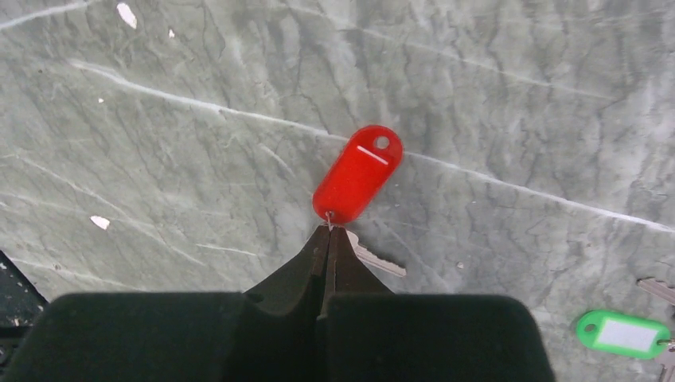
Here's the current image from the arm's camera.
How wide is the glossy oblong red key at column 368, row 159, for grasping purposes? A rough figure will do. 0.02 meters
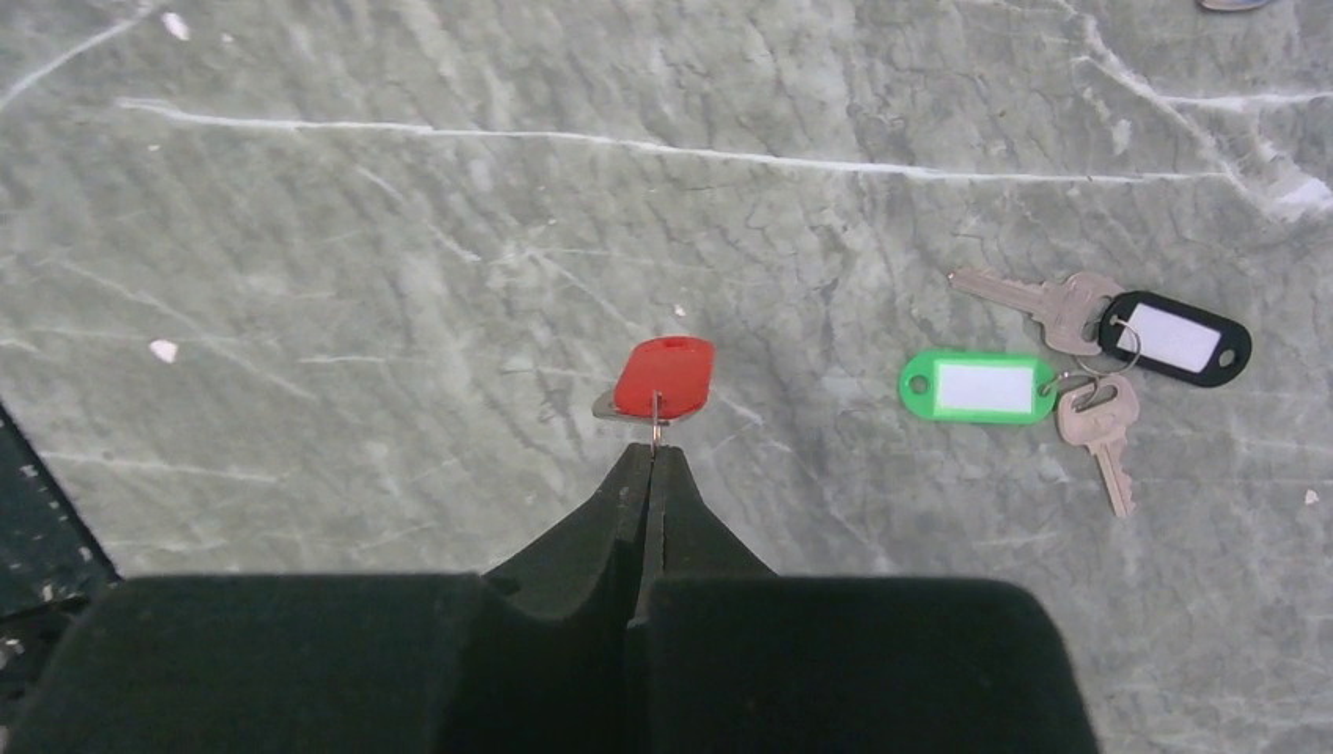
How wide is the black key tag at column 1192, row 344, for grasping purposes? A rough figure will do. 0.02 meters
